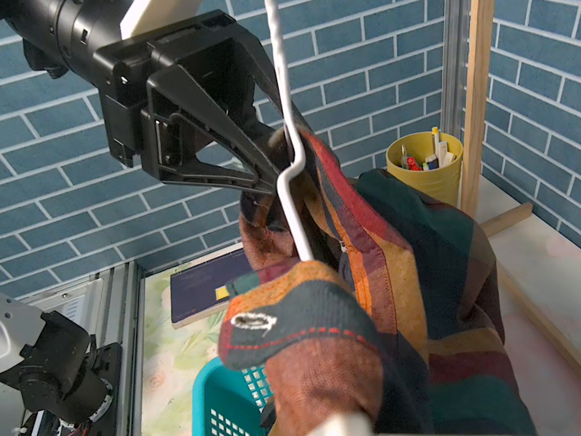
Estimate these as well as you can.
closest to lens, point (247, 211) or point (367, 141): point (247, 211)
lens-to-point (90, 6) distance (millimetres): 244
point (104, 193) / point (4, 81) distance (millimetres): 190
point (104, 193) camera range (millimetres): 713
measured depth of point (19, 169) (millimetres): 665
